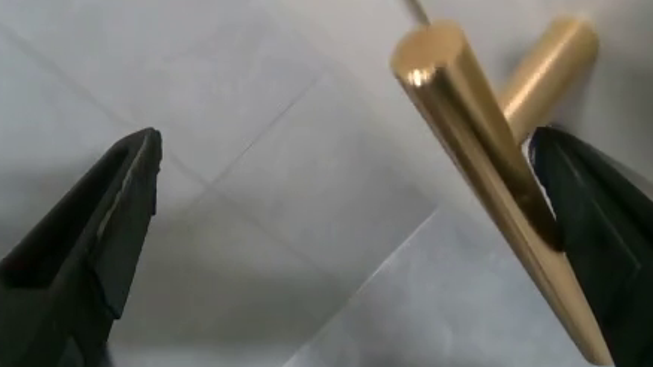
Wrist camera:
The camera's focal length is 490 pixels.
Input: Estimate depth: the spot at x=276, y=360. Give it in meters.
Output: Approx. 0.923 meters
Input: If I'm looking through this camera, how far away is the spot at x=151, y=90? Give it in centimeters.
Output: Approx. 55.0 centimeters
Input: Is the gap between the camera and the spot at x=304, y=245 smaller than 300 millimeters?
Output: No
